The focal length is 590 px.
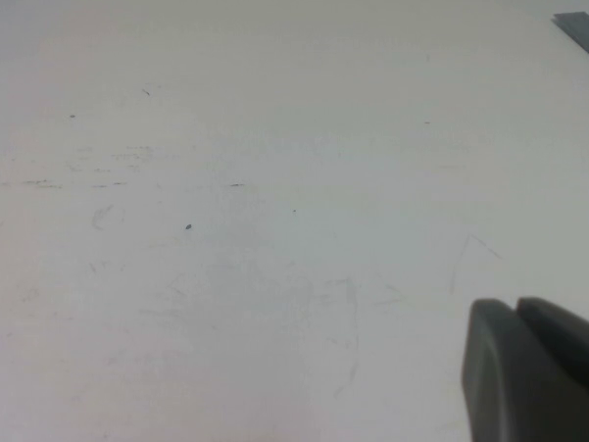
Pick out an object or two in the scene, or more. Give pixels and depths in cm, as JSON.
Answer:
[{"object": "grey strip", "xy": [581, 29], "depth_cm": 59.0}]

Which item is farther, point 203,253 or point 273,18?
point 273,18

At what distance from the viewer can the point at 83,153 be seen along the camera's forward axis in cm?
43.0

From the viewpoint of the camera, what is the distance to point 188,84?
508 millimetres

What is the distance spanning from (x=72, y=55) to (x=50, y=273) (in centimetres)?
28.8

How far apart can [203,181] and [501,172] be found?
0.202 meters

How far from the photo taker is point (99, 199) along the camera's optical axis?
38.9 centimetres

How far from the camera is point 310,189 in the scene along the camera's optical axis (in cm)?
39.6

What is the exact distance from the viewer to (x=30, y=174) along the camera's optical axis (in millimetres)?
414

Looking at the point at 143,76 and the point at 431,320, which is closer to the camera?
the point at 431,320

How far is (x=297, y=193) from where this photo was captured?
15.48 inches

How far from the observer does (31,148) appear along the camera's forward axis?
0.439 metres

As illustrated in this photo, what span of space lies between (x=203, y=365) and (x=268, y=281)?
63 mm

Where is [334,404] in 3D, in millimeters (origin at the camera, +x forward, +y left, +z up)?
(272, -18, -84)

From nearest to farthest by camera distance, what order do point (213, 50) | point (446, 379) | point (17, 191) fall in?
1. point (446, 379)
2. point (17, 191)
3. point (213, 50)

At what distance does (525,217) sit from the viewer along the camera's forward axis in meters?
0.373

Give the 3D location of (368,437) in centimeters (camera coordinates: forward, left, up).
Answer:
(25.9, -3.3, -9.5)

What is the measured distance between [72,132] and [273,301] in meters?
0.232
